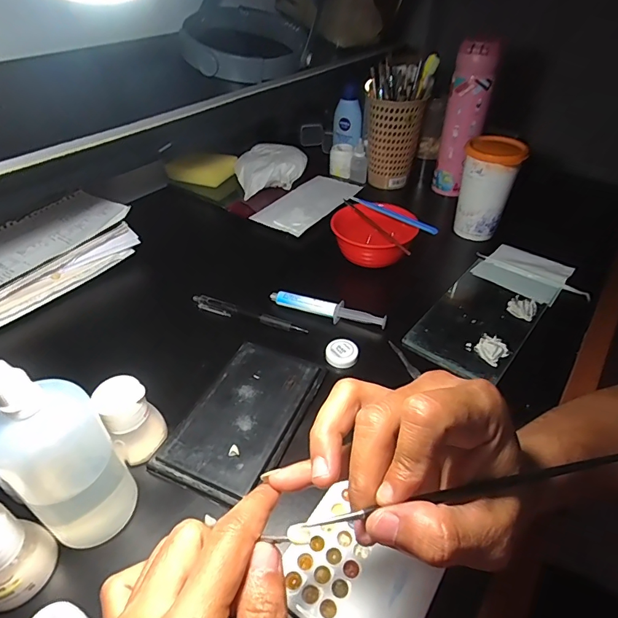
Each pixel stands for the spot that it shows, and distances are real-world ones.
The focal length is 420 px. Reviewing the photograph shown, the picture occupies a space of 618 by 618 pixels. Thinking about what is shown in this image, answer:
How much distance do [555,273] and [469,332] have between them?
0.171 metres

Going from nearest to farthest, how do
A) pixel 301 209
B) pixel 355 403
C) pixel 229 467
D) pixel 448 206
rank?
pixel 355 403
pixel 229 467
pixel 301 209
pixel 448 206

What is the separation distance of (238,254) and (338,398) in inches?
25.96

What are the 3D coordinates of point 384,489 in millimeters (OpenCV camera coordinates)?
(34, 80, 187)

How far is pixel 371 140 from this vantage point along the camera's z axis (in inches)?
27.35

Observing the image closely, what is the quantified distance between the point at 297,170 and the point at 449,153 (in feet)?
0.801

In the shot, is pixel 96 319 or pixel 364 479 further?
pixel 96 319

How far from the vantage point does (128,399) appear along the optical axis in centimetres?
32.7

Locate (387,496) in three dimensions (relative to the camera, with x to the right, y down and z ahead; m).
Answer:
(0.034, 0.082, 0.185)

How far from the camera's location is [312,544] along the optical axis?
29.4cm

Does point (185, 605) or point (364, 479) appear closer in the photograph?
point (185, 605)

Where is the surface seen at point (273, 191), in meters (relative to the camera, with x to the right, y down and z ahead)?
(-0.060, -0.198, 0.712)

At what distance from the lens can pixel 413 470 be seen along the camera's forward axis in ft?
0.598

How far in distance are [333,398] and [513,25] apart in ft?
2.109

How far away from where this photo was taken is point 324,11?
684 millimetres

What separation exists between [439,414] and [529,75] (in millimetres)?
700

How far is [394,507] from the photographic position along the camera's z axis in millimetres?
181

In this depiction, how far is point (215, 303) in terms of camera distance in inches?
19.51

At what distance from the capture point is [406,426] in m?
0.184

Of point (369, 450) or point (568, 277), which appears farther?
point (568, 277)

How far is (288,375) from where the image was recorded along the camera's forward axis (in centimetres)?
40.6

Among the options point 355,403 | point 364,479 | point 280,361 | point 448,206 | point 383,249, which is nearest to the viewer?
point 364,479

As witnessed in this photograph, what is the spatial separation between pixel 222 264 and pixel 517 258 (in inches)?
21.43
